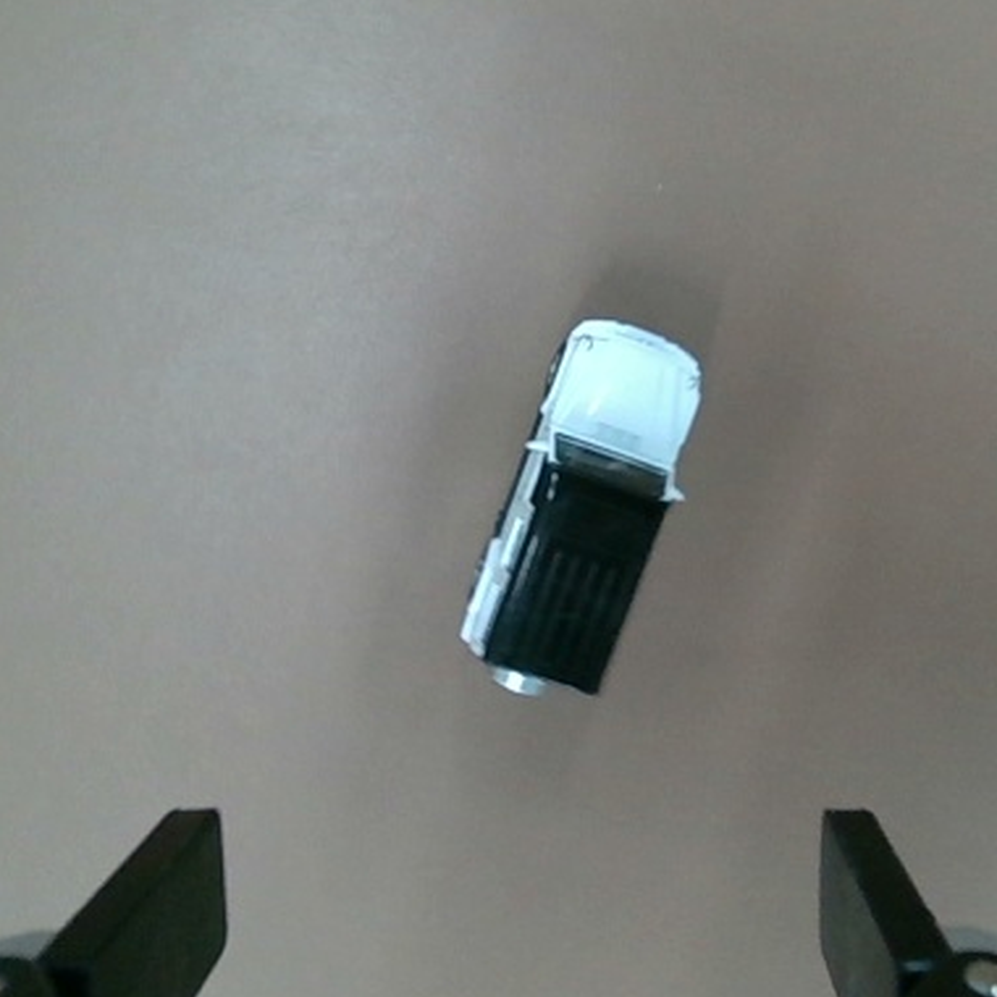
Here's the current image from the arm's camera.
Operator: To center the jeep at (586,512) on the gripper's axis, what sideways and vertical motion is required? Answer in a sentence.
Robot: Aligning the claw with the jeep at (586,512) in the gripper's frame takes 9 mm right and 25 mm up.
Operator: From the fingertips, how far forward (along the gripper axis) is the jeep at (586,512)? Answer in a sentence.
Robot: Projected onto the approach axis, the distance from the fingertips to the jeep at (586,512) comes to 177 mm.
